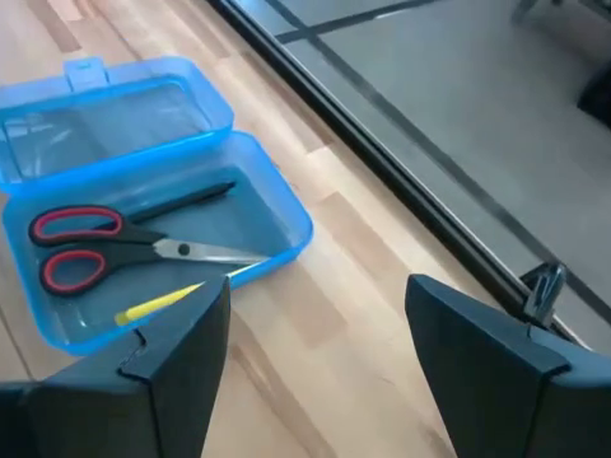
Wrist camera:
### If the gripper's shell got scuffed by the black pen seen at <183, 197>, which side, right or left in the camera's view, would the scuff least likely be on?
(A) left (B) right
B

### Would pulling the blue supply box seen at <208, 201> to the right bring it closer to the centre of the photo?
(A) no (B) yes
B

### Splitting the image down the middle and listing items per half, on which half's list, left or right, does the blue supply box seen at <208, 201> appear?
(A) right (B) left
B

